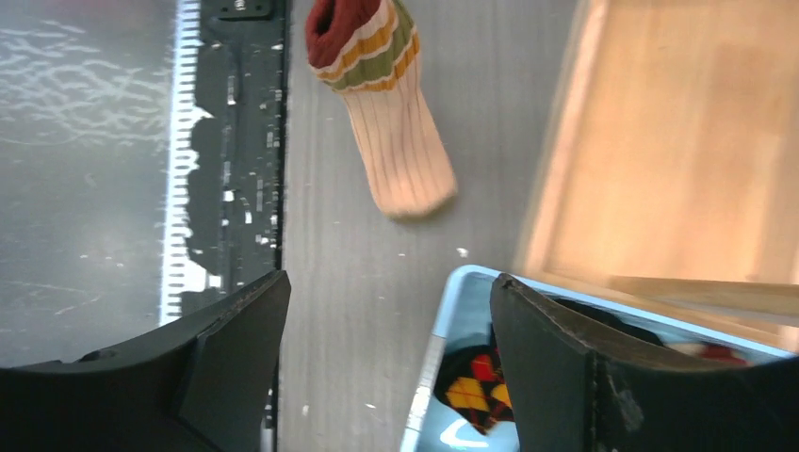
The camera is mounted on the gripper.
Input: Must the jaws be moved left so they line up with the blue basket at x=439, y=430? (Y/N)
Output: N
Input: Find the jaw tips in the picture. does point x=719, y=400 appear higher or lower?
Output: In the picture, point x=719, y=400 appears lower than the jaw tips.
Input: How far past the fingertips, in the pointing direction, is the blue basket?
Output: I'd say 2.6 cm.
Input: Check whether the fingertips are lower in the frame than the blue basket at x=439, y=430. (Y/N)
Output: N.
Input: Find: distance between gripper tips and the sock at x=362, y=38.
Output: My estimate: 10.5 cm.
